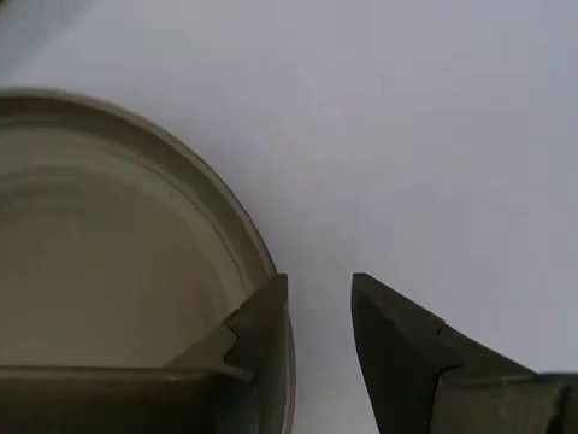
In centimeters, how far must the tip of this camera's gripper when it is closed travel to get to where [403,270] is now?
6.3

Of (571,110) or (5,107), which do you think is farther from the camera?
(571,110)

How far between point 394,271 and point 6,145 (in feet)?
0.519

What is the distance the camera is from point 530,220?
160 millimetres

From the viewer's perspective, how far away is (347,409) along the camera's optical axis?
0.513 ft

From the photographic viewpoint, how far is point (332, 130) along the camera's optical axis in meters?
0.163

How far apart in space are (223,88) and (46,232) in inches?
3.61

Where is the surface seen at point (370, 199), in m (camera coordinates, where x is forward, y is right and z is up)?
(0.161, 0.033, 0.007)

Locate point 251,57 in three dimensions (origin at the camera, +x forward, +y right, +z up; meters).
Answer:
(0.166, -0.016, 0.068)

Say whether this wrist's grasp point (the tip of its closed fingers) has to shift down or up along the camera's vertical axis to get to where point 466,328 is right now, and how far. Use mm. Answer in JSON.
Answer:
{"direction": "down", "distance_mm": 25}

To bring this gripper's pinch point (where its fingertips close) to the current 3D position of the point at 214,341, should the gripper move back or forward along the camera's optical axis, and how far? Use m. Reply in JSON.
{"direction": "back", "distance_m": 0.043}

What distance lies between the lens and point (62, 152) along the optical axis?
0.476ft

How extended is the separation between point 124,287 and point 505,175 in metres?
0.160

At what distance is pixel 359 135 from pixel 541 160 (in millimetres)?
75

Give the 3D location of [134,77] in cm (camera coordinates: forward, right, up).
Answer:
(16.6, -6.7, 6.0)

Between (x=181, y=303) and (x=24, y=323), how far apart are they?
0.206 ft

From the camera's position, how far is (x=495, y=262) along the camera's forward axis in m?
0.159

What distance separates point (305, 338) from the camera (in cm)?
15.9

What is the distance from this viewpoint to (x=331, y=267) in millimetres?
160

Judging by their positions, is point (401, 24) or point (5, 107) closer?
point (5, 107)

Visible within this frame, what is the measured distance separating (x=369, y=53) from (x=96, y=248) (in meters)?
0.137

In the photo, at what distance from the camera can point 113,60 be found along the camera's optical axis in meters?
0.167

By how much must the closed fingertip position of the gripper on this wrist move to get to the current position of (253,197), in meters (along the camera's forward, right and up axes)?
(0.053, -0.023, 0.029)

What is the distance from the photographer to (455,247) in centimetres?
15.9
